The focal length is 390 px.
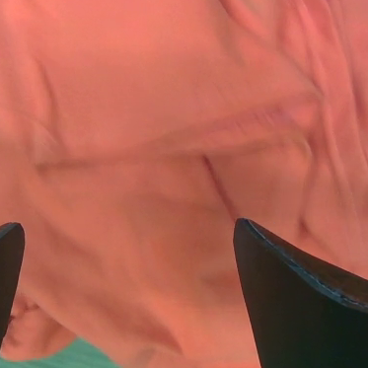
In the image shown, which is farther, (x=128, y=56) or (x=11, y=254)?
(x=128, y=56)

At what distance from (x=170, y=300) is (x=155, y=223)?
0.047 metres

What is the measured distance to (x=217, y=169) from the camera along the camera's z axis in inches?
8.85

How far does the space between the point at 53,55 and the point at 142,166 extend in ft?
0.273

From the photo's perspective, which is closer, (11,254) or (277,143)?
(11,254)

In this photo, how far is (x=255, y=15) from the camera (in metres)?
0.222

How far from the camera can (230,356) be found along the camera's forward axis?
0.771 feet

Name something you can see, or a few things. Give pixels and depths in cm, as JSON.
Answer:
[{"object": "t-shirt", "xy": [149, 137], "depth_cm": 21.7}]

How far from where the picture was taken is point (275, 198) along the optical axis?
8.90 inches

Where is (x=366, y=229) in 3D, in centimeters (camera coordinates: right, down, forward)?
(10.3, 2.6, 23.3)

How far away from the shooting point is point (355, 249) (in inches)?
9.10

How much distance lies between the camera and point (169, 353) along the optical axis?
23.6cm

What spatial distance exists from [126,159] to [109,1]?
90 mm

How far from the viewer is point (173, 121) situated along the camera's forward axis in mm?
217

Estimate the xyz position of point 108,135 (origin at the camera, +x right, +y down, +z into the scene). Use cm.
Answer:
(-4.3, -2.7, 21.8)

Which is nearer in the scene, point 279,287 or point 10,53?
point 279,287

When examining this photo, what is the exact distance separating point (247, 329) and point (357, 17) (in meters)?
0.182

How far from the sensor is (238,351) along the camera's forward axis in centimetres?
23.4
